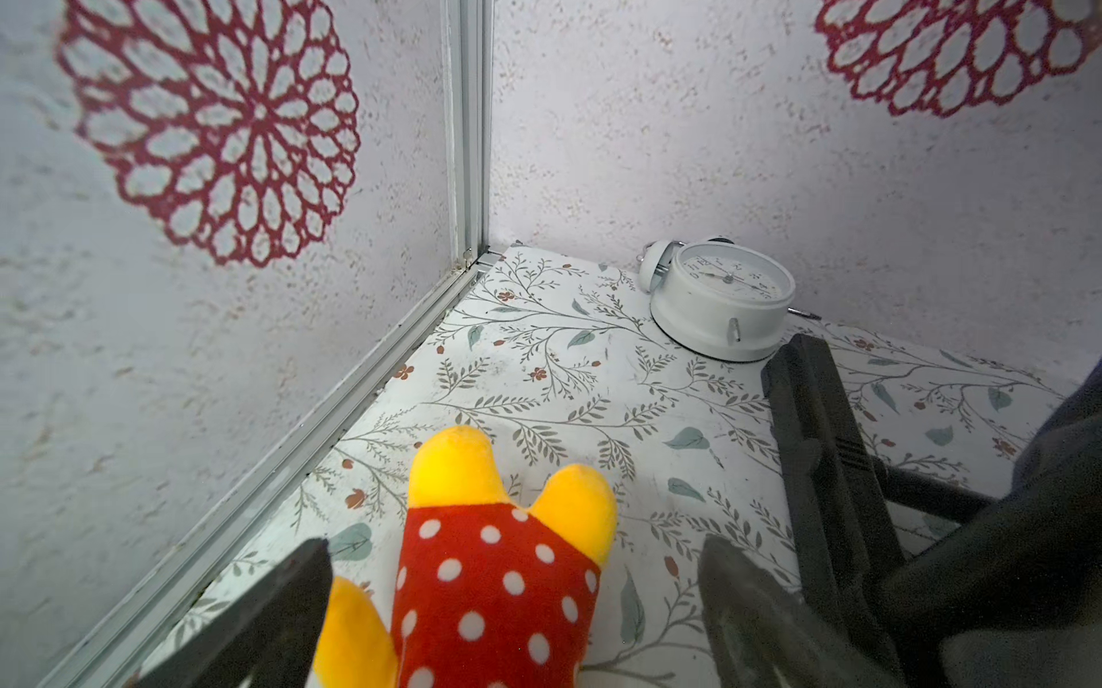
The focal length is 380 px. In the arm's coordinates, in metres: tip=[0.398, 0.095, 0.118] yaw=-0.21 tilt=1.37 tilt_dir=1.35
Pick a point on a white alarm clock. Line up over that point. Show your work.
White alarm clock: at (722, 301)
Spot straight below the gripper: (517, 638)
Offset right in the image ≈ 0.165 m
Offset up in the image ≈ 0.224 m
Image right, in the arm's axes = (cos(yaw), sin(yaw)) = (cos(-0.21), sin(-0.21)) = (0.978, -0.208)
Image up, in the arm's axes = (-sin(yaw), cos(yaw)) = (0.208, 0.978)
Move = offset right · image right + offset up · image up = 0.165 · (0.978, -0.208) + 0.224 · (0.208, 0.978) = (0.208, 0.185) m
Target = tip + move = (0.398, 0.095) + (0.208, 0.185) = (0.606, 0.280) m
Length of the move = √(0.208² + 0.185²) = 0.278 m
Lined up already (within 0.02 m)? 0.278 ≥ 0.02, so no
